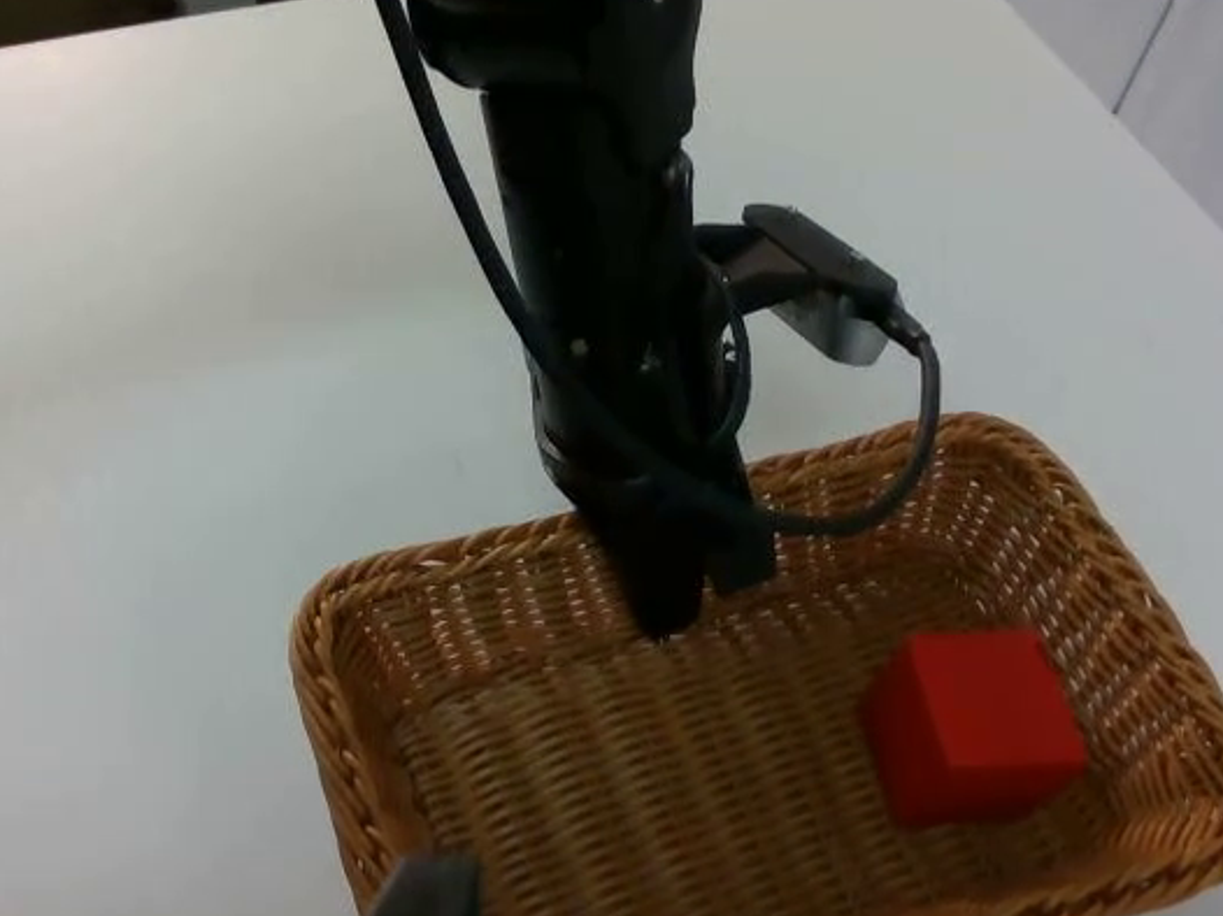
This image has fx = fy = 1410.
[request] How much is the width of the red block?
[reply] About 6.8 cm.
[request] What distance is the red block from the camera at?
[reply] About 46.3 cm.
[request] In the actual world, the red block near <970, 726> is how far from the basket near <707, 889>?
[reply] About 10.2 cm.
